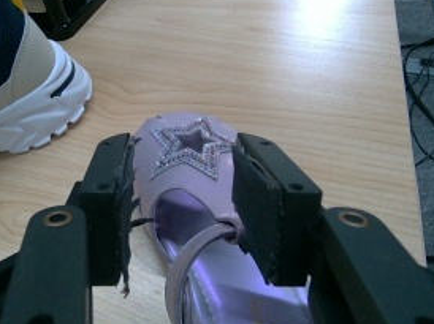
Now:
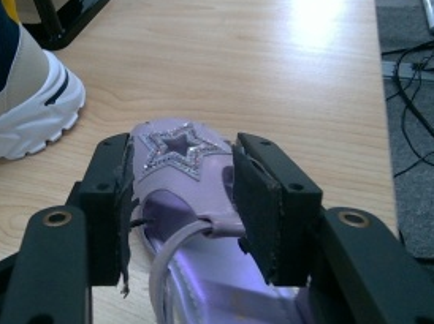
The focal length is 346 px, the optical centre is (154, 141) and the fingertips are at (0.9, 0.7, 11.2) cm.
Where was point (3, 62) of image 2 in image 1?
[8, 51]
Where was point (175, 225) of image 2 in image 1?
[189, 225]
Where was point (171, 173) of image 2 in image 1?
[186, 170]
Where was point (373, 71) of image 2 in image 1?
[392, 65]
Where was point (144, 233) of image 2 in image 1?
[157, 233]
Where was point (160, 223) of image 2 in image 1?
[172, 223]
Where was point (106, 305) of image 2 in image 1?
[116, 309]
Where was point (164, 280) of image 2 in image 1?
[183, 288]
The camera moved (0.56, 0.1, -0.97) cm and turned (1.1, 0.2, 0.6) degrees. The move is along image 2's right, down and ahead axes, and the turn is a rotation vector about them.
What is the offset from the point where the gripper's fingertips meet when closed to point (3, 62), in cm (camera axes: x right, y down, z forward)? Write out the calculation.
Same point in image 1: (8, 51)
Lens distortion: small
Without the rotation = (8, 51) rotated by (-1.1, -0.2, -0.6) degrees = (6, 59)
Disparity in x = 6 - 3 = 3 px, too small to triangulate
Estimated depth ≈ 21.3 cm
Right of the camera = (x - centre x) × depth / focal length = (3 - 154) × 21.3 / 346 = -9.3 cm
Down from the camera = (y - centre y) × depth / focal length = (62 - 141) × 21.3 / 346 = -4.9 cm
Offset = (right, down, depth) - fingertips = (-9.3, -4.9, 21.3) - (0.9, 0.7, 11.2) = (-10.2, -5.6, 10.1) cm
Would the fingertips close on that exact spot? no
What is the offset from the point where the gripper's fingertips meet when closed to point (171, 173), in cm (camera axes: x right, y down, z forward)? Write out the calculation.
Same point in image 1: (186, 170)
Lens distortion: small
Without the rotation = (186, 170) rotated by (-1.1, -0.2, -0.6) degrees = (185, 176)
Disparity in x = 185 - 171 = 14 px
Pixels from centre = 185 - 154 = 31 px
Depth = (focal length × move right - pixels from centre × move ahead) / disparity = (346 × 0.56 - 31 × (-0.97)) / 14 = (193.76 - (-30.07)) / 14 = 223.83 / 14 = 16.0 cm
Right of the camera = (x - centre x) × depth / focal length = (171 - 154) × 16.0 / 346 = 0.8 cm
Down from the camera = (y - centre y) × depth / focal length = (173 - 141) × 16.0 / 346 = 1.5 cm
Offset = (right, down, depth) - fingertips = (0.8, 1.5, 16.0) - (0.9, 0.7, 11.2) = (-0.1, 0.8, 4.8) cm
Would the fingertips close on that exact spot? no
